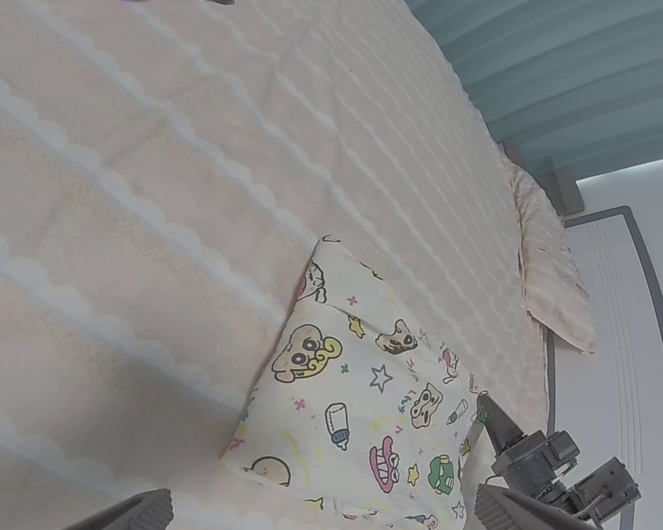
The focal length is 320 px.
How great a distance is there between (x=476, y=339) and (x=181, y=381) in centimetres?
48.7

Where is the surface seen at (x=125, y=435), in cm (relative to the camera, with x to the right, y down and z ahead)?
(-11.5, 8.9, 14.1)

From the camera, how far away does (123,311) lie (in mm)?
165

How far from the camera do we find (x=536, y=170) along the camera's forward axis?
162.1cm

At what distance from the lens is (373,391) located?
0.242 meters

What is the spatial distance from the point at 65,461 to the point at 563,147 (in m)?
2.022

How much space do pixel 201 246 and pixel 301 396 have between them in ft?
0.406

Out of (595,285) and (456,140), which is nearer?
(456,140)

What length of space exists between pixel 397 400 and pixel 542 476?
21.1cm

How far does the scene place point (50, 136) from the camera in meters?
0.160

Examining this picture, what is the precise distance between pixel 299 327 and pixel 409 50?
804 mm

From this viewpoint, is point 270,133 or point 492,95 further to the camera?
point 492,95

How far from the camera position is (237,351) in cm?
21.0

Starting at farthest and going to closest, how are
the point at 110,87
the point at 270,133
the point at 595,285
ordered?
the point at 595,285
the point at 270,133
the point at 110,87

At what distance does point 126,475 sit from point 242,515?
0.084 m

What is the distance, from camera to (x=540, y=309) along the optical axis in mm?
874

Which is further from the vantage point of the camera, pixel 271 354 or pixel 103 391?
pixel 271 354

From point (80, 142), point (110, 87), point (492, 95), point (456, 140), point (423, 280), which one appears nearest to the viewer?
point (80, 142)

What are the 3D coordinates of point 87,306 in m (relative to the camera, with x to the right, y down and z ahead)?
(-0.135, 0.017, 0.151)

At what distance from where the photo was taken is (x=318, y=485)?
0.188 m

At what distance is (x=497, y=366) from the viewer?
57.8cm

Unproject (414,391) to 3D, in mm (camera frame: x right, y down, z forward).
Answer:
(79, 116, 282)

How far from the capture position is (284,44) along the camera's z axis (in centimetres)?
36.3
